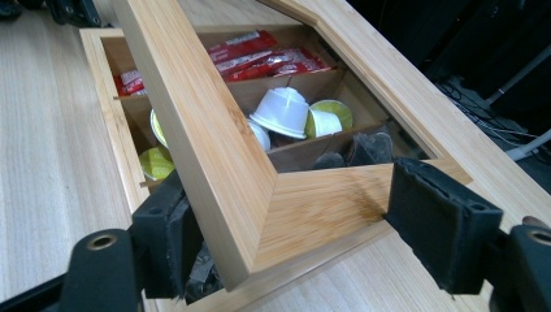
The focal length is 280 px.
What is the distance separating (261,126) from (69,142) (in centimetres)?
16.3

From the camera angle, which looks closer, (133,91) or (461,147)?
(133,91)

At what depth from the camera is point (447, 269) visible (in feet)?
0.233

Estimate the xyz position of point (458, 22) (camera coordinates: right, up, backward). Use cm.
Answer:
(89.2, 64.9, -136.6)

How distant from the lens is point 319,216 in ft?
0.285

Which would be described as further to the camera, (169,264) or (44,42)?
(44,42)

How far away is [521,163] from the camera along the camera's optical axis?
1.578 metres

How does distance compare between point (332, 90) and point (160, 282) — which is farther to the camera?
point (332, 90)

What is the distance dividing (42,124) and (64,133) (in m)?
0.020

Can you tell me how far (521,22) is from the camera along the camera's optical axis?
1.582 meters

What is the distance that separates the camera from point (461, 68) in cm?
180.6

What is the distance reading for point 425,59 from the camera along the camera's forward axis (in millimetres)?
1520

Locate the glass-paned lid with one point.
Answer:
(215, 161)

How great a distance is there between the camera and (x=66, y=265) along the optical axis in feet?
0.607

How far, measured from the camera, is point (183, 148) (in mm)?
81

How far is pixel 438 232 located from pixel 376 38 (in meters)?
0.522

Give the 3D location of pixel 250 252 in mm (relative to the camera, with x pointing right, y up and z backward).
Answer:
(-6, -23, -68)

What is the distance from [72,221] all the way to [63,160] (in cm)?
5.6
